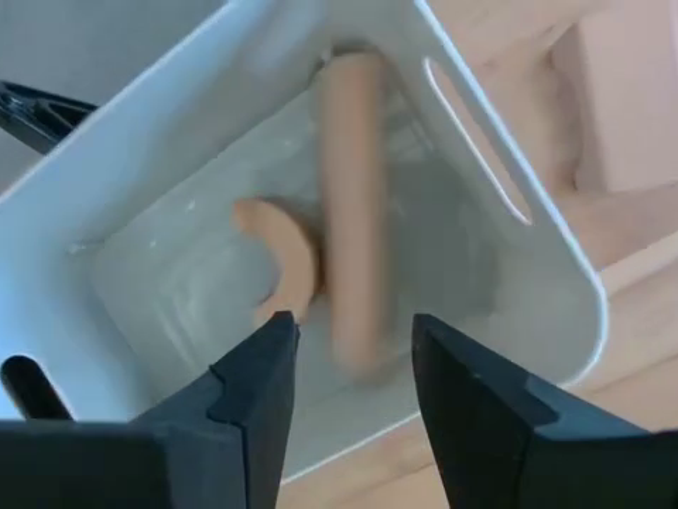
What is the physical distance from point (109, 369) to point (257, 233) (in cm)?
10.1

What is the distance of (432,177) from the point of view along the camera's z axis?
0.647 ft

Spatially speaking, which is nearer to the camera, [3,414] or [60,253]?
[3,414]

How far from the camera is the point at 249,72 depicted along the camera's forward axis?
163 mm

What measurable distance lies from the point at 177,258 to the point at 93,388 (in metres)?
0.07

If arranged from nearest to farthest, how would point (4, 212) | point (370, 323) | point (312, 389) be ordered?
1. point (4, 212)
2. point (370, 323)
3. point (312, 389)

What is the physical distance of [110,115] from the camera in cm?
14.1

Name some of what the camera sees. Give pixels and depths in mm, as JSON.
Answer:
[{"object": "tan rod-shaped block", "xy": [353, 212], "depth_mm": 181}, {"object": "white bin", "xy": [520, 340], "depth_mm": 161}]

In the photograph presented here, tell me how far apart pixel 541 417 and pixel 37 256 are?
20.4 cm

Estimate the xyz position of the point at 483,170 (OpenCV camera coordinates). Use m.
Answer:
(0.047, -0.027, 0.152)

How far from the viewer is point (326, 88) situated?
18.4 cm

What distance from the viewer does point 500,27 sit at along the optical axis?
0.634 ft

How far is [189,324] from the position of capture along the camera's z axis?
225mm

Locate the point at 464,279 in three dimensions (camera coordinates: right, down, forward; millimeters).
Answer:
(53, 11, 201)

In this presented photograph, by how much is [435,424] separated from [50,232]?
17.5 centimetres

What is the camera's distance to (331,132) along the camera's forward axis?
7.28 inches

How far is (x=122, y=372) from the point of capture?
0.22 metres

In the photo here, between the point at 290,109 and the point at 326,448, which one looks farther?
the point at 290,109
